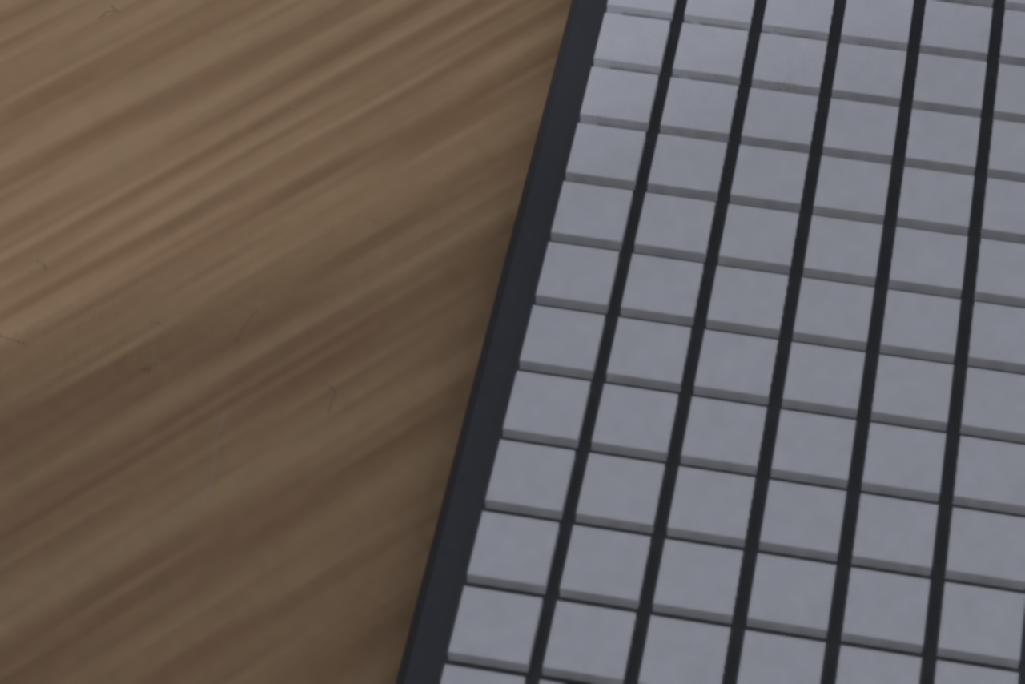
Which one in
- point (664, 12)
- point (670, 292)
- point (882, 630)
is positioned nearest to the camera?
point (882, 630)

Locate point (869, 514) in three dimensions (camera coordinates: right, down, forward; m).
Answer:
(0.073, 0.035, 0.545)

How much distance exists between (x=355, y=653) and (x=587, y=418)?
0.07m

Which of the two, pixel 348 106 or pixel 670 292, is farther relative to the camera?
pixel 348 106

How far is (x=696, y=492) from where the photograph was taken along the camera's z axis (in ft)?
1.80

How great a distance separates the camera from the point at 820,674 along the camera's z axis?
520mm

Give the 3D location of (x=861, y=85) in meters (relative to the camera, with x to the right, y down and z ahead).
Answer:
(0.082, -0.061, 0.625)

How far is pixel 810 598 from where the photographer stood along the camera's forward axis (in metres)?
0.53

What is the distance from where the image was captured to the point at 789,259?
1.936 ft

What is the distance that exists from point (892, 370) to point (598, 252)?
7.1 centimetres

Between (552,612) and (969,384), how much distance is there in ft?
0.35

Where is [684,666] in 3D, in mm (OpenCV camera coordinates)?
(34, 64, 521)

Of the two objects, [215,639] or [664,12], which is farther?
[664,12]

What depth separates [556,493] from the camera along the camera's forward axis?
1.799ft

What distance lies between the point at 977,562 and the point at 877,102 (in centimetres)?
13.4

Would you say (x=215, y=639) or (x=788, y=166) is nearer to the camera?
(x=215, y=639)

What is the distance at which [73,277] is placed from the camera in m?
0.61

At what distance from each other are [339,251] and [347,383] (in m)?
0.04

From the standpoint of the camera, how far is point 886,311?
580 mm

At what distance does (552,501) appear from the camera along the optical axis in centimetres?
54.7

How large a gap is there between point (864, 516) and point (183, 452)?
0.15m

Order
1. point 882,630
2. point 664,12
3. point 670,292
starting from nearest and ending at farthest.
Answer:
point 882,630 → point 670,292 → point 664,12

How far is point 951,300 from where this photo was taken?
58.2cm
